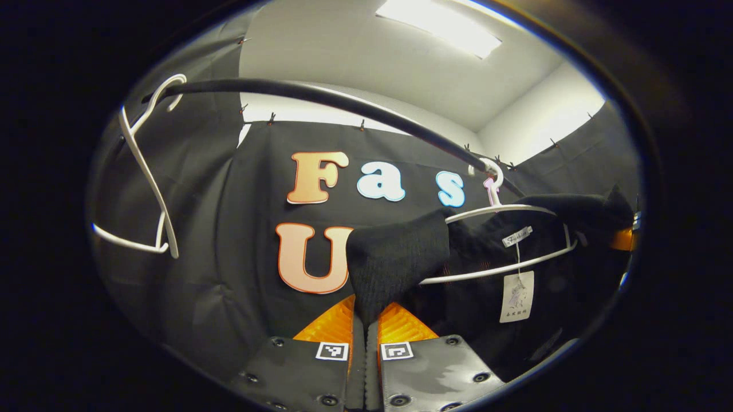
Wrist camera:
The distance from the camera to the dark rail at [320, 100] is 123 millimeters.
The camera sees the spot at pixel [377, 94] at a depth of 1753 millimeters.
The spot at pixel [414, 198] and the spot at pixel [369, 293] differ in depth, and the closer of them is the spot at pixel [369, 293].
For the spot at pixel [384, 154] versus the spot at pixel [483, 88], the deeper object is the spot at pixel [483, 88].
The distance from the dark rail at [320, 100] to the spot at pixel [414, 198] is 754 millimeters.
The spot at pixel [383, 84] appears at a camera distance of 1616 millimeters.
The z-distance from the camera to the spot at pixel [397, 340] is 72 millimeters.
